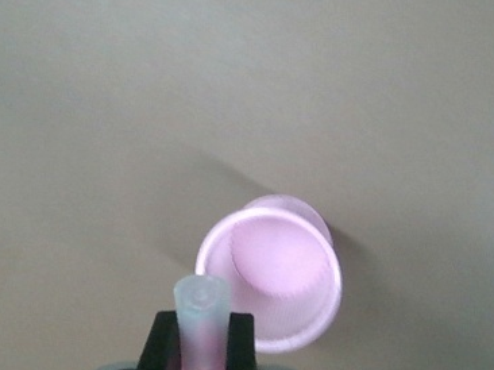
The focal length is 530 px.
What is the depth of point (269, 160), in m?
0.413
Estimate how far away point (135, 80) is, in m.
0.427
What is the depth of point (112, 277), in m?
0.443
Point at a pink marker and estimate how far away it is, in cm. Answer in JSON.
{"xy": [200, 293], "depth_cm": 14.8}
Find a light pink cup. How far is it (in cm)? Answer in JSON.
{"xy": [269, 249], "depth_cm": 41.2}
